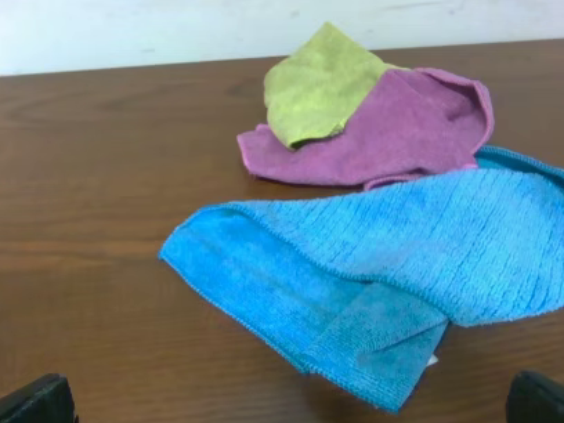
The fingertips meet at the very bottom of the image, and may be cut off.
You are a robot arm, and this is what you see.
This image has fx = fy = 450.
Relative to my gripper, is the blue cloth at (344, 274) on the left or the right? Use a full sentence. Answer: To center on the blue cloth at (344, 274), the arm must translate right.
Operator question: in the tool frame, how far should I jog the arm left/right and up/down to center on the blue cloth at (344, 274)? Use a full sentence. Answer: Aligning the claw with the blue cloth at (344, 274) in the end effector's frame takes 3.8 cm to the right and 6.7 cm down.
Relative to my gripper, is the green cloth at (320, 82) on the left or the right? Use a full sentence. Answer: To center on the green cloth at (320, 82), the arm must translate right.
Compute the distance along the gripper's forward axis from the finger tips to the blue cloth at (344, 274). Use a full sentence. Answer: The gripper's remaining advance to be level with the blue cloth at (344, 274) is 18.4 cm.
